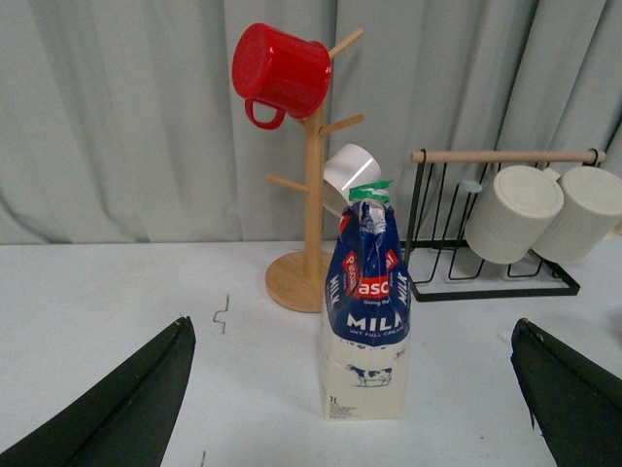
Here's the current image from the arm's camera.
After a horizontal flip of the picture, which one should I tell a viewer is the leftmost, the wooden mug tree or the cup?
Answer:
the cup
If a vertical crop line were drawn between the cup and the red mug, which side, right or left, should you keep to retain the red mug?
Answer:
left
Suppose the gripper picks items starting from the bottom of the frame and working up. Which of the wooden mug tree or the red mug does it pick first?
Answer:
the wooden mug tree
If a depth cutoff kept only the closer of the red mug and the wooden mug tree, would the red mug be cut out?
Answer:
no
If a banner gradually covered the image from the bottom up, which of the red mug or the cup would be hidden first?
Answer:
the cup
